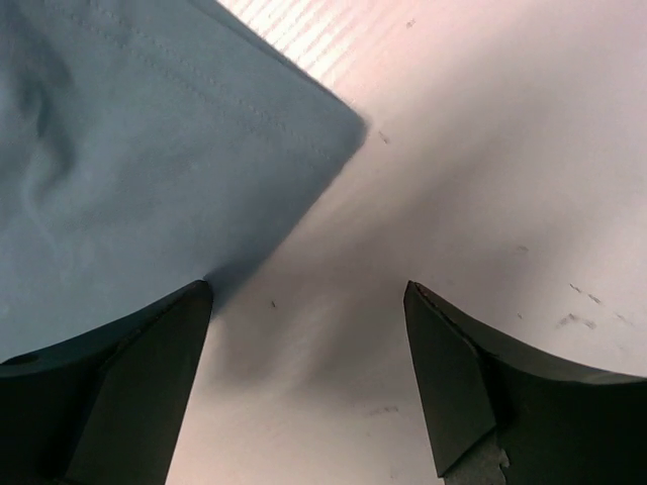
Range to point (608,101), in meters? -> 0.130 meters
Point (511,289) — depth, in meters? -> 0.151 meters
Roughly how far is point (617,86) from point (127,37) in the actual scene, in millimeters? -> 161 millimeters
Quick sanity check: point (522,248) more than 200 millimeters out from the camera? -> no
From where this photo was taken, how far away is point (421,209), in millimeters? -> 143 millimeters
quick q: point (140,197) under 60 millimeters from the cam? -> no
